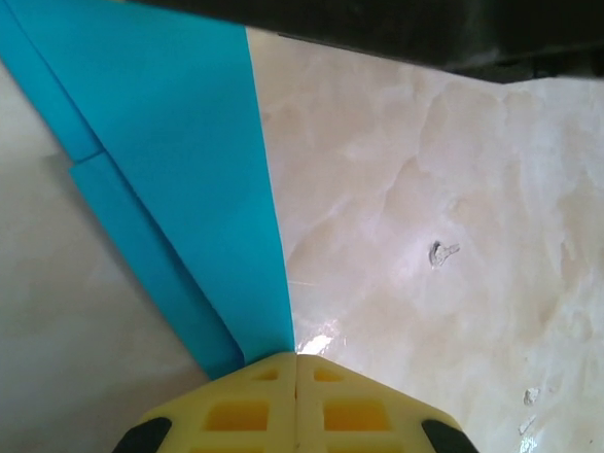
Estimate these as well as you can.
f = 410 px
is the gripper right of the paper at [176, 154]
Reply YES or NO.
YES

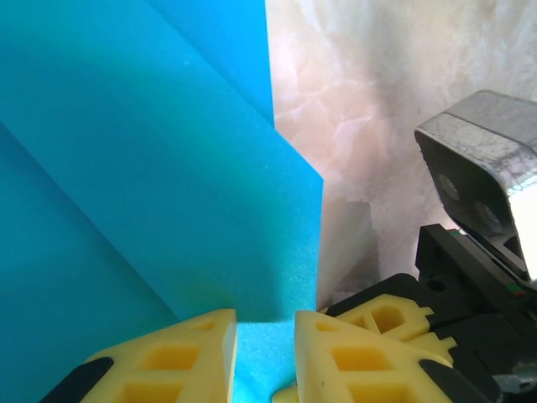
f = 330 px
is the gripper right of the paper at [143, 168]
Reply YES or NO.
YES

